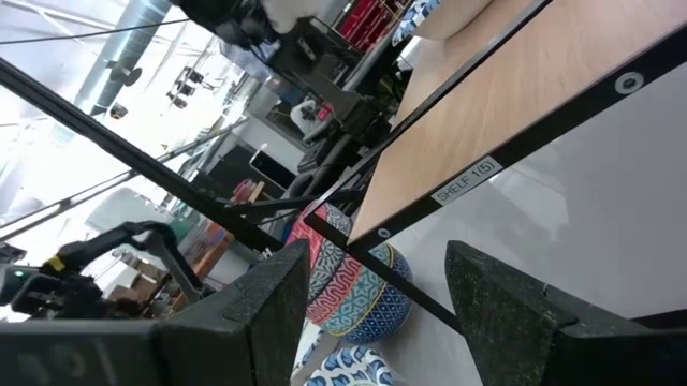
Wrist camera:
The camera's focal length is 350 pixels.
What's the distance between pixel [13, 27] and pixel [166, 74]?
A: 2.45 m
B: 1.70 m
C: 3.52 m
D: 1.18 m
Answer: D: 1.18 m
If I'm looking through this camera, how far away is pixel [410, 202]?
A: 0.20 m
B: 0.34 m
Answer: A: 0.20 m
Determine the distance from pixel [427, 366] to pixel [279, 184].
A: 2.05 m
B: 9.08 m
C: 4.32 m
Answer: A: 2.05 m
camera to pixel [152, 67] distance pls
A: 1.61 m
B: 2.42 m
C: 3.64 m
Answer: C: 3.64 m
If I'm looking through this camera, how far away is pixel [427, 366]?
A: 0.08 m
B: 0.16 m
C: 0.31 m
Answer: C: 0.31 m
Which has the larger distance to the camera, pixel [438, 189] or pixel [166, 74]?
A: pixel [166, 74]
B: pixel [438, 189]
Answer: A: pixel [166, 74]
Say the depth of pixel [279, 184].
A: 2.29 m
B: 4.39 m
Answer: A: 2.29 m
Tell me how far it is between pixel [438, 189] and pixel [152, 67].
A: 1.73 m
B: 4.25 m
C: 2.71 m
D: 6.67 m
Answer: B: 4.25 m
